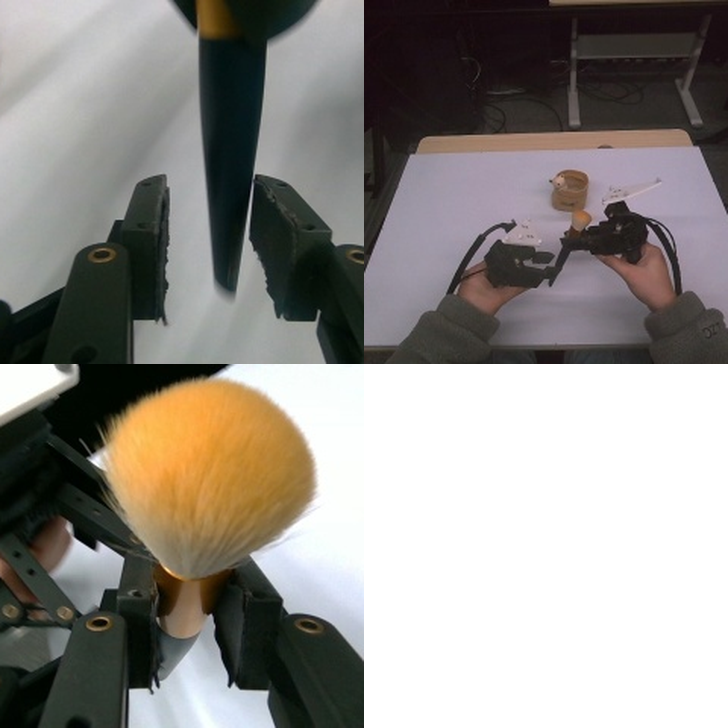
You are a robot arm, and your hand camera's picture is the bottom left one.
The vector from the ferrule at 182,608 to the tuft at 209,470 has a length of two inches.
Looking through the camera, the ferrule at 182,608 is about four inches away.
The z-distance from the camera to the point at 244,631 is three inches.
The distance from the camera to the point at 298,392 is fifteen inches.
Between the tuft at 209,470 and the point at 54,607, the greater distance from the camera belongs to the point at 54,607.
